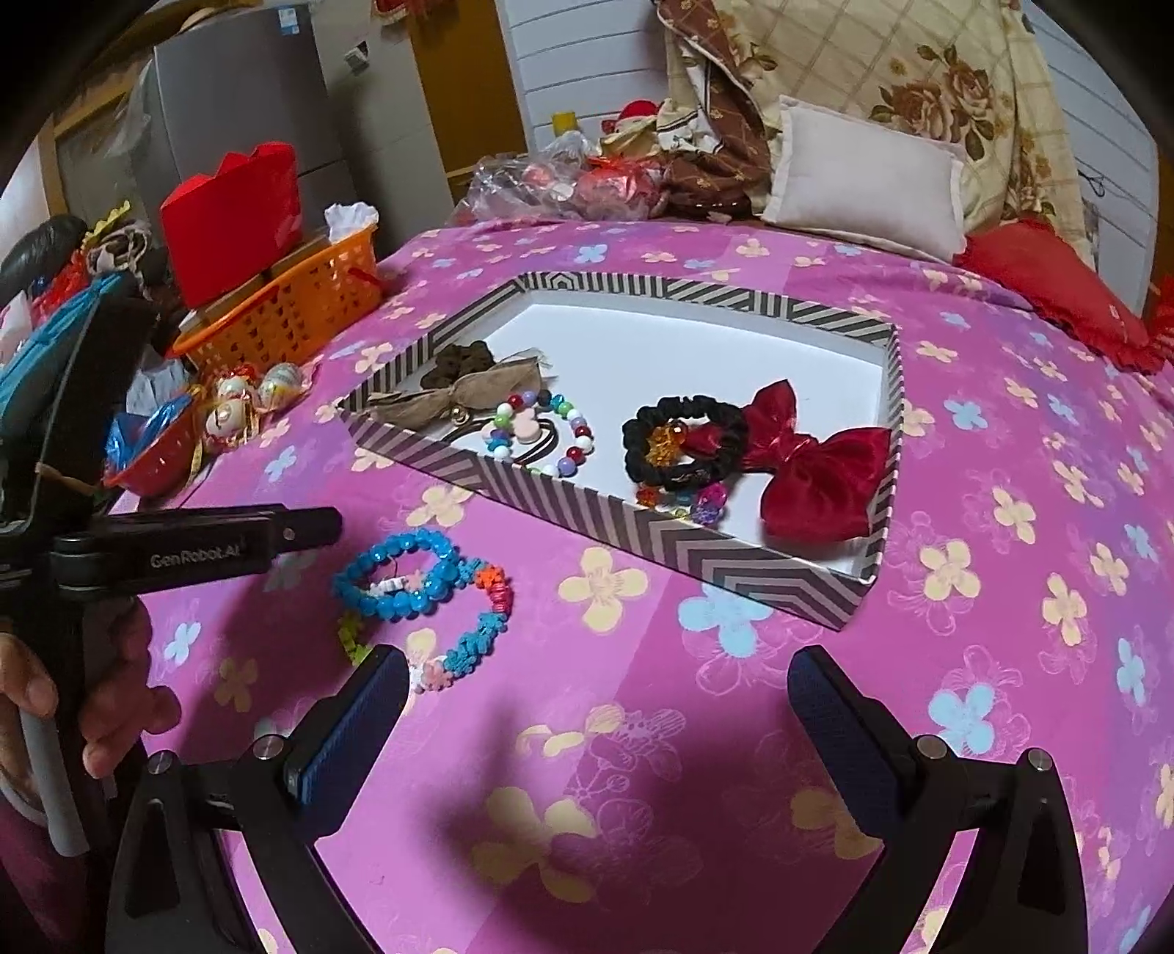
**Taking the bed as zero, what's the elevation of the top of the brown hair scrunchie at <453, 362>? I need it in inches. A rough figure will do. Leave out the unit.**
1

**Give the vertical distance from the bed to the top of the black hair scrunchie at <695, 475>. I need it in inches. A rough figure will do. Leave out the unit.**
1

